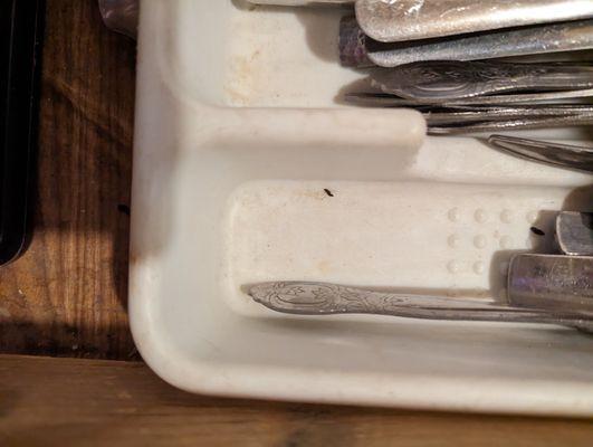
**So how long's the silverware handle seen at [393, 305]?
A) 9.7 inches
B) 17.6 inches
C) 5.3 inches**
C

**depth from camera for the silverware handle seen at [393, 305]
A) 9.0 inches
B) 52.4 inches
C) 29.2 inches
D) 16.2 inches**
D

